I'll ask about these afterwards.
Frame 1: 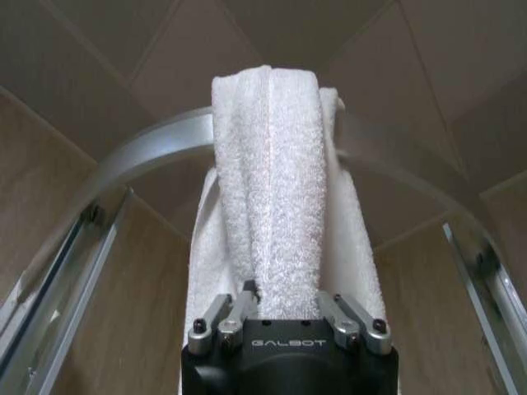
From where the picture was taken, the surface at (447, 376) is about 0.732 m away.
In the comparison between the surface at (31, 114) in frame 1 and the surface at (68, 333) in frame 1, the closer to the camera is the surface at (68, 333) in frame 1.
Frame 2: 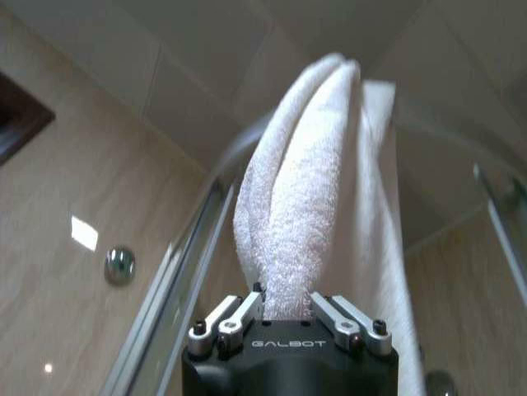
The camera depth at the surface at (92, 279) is 0.825 m.
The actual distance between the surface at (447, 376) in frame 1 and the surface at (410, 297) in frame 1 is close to 0.198 m.
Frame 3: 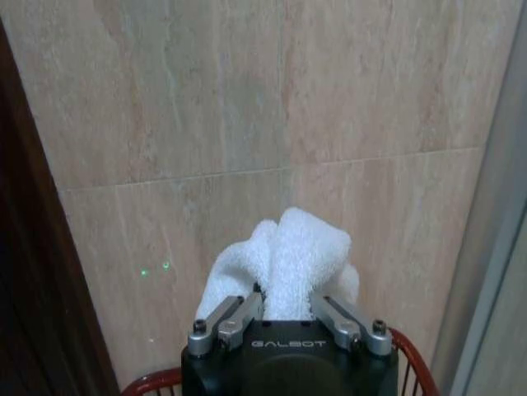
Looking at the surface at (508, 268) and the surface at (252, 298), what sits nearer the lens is the surface at (252, 298).
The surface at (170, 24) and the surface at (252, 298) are 0.196 m apart.
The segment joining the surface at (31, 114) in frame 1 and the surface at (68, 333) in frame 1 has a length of 0.709 m.
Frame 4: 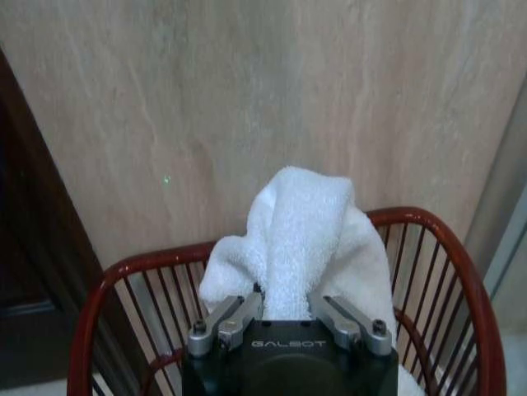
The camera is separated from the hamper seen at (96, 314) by 0.281 m.
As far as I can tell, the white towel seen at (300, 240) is 0.184 m from the camera.
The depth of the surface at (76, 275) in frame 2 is 0.806 m.
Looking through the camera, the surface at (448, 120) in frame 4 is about 0.276 m away.
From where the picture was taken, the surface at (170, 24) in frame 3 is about 0.240 m away.
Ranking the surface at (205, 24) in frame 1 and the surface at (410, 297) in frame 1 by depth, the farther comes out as the surface at (410, 297) in frame 1.
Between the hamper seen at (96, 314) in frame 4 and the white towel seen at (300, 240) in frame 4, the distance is 0.235 m.
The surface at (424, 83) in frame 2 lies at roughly 0.820 m from the camera.
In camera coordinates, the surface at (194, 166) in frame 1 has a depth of 0.841 m.
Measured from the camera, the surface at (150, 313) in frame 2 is 0.839 m away.
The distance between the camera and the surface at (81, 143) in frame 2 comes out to 0.968 m.
